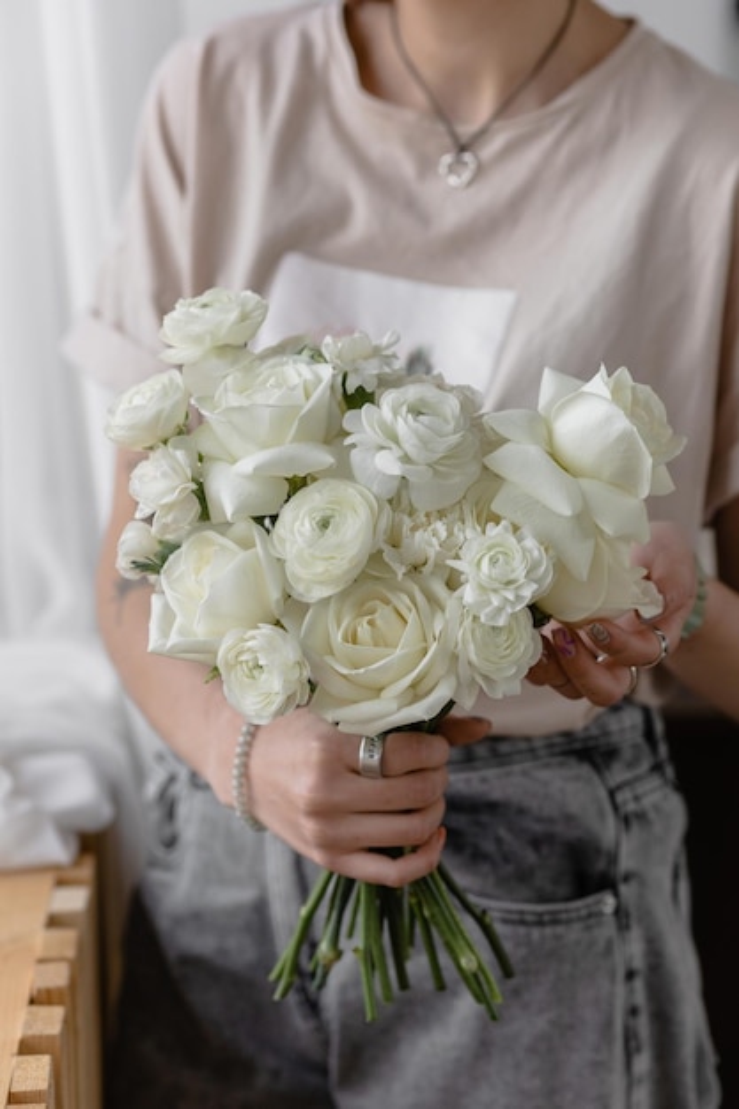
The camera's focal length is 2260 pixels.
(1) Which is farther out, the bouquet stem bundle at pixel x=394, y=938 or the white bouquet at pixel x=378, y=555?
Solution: The bouquet stem bundle
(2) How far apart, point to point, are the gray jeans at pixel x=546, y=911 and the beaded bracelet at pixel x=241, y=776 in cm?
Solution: 21.4 centimetres
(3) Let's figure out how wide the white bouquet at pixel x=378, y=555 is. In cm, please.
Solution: 24.9 centimetres
